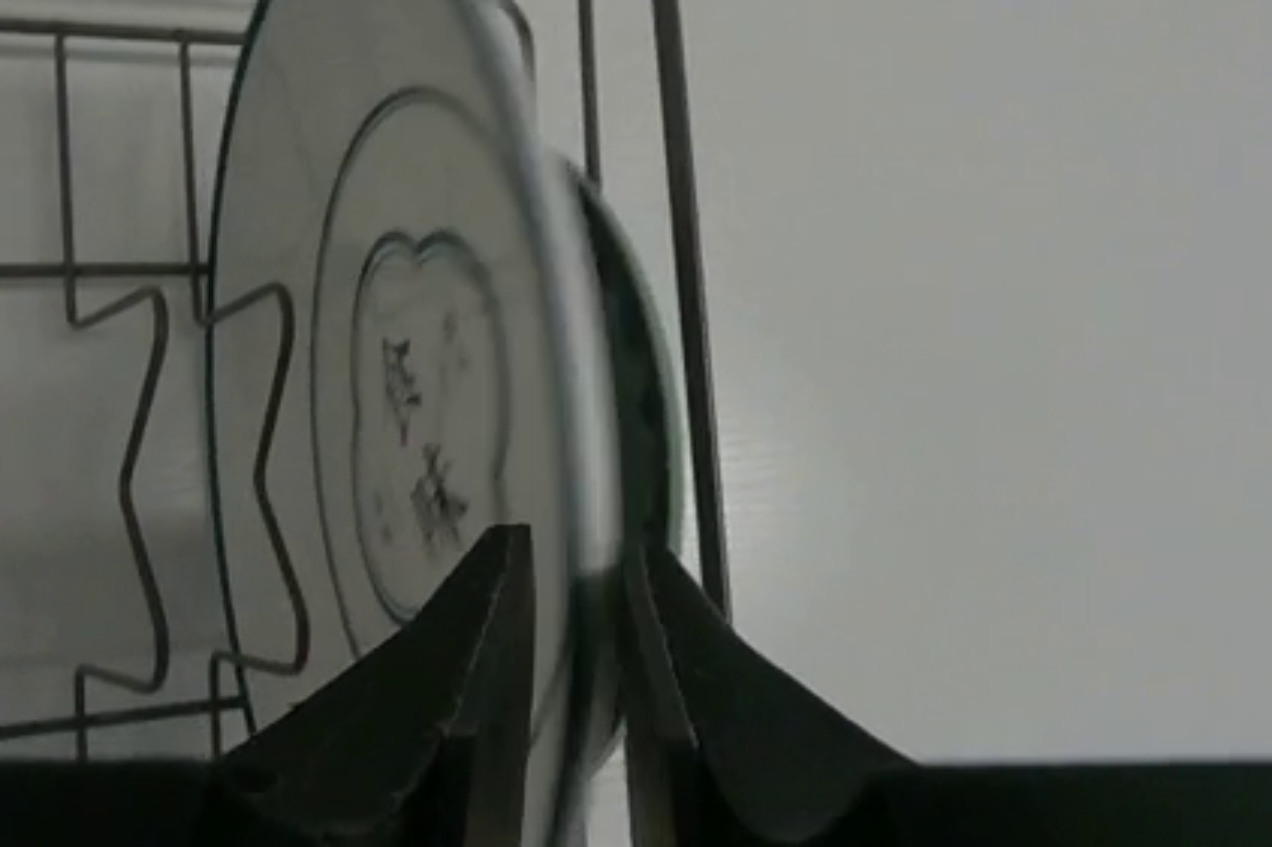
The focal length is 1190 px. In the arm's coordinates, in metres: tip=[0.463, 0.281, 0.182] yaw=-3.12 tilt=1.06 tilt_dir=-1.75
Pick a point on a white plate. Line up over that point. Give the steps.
White plate: pixel (390, 188)
Spot straight below the gripper: (566, 569)
Error right in the picture: about -0.015 m
Error up in the picture: about 0.066 m
Picture right, in the arm's axes = (cos(yaw), sin(yaw)) = (cos(-3.12), sin(-3.12)) = (-1.000, -0.022)
Picture up, in the arm's axes = (-sin(yaw), cos(yaw)) = (0.022, -1.000)
Move = error right * picture right + error up * picture up = -0.015 * (-1.000, -0.022) + 0.066 * (0.022, -1.000) = (0.016, -0.066) m
Target = tip + move = (0.463, 0.281) + (0.016, -0.066) = (0.479, 0.215) m
Length of the move = sqrt(0.016^2 + (-0.066)^2) = 0.068 m
Lined up already (within 0.02 m)? 0.068 >= 0.02, so no
